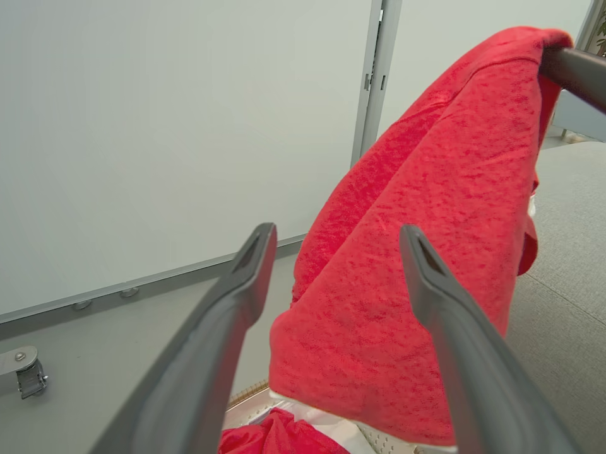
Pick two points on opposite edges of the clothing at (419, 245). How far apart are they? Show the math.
Actual size ≈ 21.0 cm
Edges: (351, 419), (505, 30)
Size in pixels = √((505 − 351)² + (419 − 30)²) = 418 px
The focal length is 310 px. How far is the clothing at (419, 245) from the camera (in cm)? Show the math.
Distance from the camera = focal length × actual size ÷ size in pixels = 310 × 21.0 ÷ 418 = 15.6 cm
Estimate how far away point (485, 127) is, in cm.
13.7
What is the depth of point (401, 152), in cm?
16.6
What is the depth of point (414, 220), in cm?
14.9
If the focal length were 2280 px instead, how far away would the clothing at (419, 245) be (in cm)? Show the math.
Distance from the camera = focal length × actual size ÷ size in pixels = 2280 × 21.0 ÷ 418 = 114.5 cm
